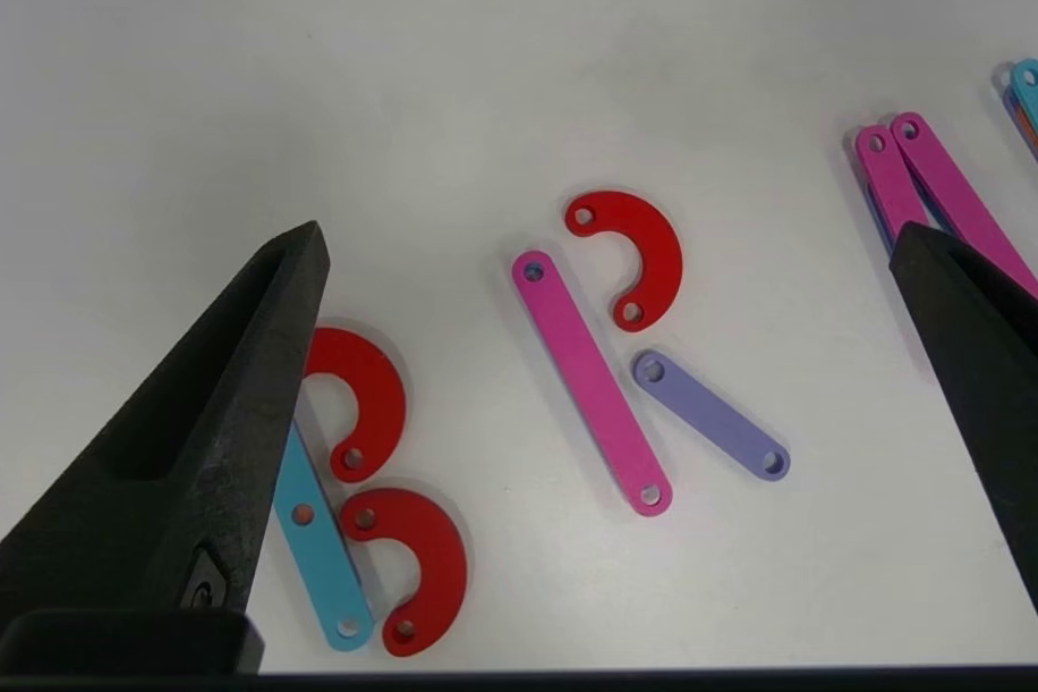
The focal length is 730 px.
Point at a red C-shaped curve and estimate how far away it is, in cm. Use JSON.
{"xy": [346, 359], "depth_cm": 32.5}
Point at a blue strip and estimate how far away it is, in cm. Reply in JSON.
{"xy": [1036, 92], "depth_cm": 37.8}
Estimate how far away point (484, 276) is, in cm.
34.3
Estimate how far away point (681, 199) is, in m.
0.36
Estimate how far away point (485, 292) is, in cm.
34.2
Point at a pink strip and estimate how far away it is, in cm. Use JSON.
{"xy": [552, 310], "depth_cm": 33.2}
